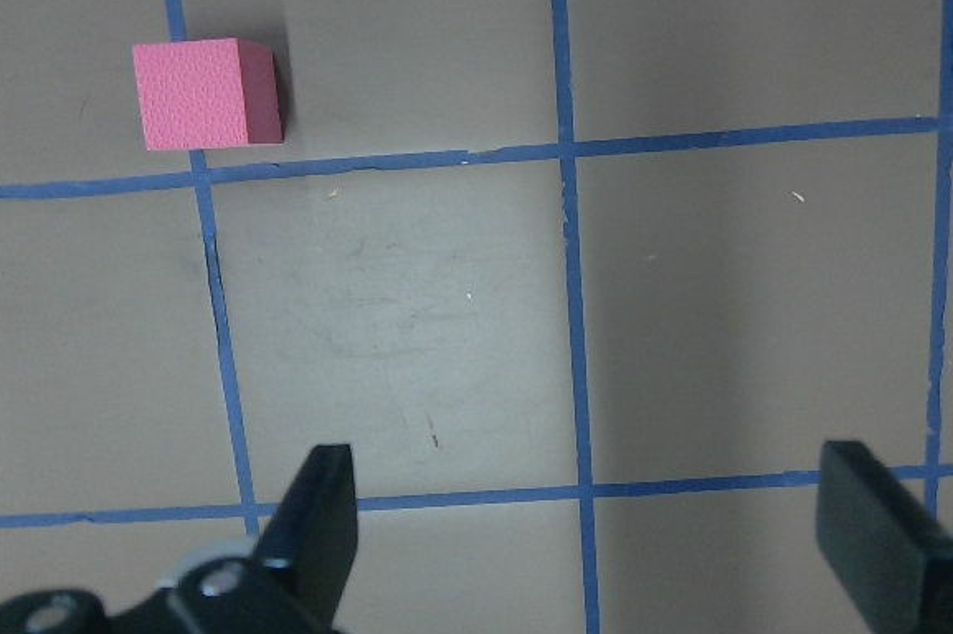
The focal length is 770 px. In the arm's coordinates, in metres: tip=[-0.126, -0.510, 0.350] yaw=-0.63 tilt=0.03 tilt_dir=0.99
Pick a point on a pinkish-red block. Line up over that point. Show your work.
Pinkish-red block: at (207, 91)
Going straight down, the gripper lands at: (561, 230)
Error right in the picture ≈ -0.200 m
Error up in the picture ≈ 0.091 m
Picture right, in the arm's axes = (cos(yaw), sin(yaw)) = (cos(-0.63), sin(-0.63)) = (0.808, -0.589)
Picture up, in the arm's axes = (-sin(yaw), cos(yaw)) = (0.589, 0.808)
Move = error right · picture right + error up · picture up = -0.200 · (0.808, -0.589) + 0.091 · (0.589, 0.808) = (-0.108, 0.191) m
Target = tip + move = (-0.126, -0.510) + (-0.108, 0.191) = (-0.234, -0.319) m
Length of the move = √((-0.108)² + 0.191²) = 0.219 m
Lined up before moving (within 0.02 m)? 0.219 ≥ 0.02, so no
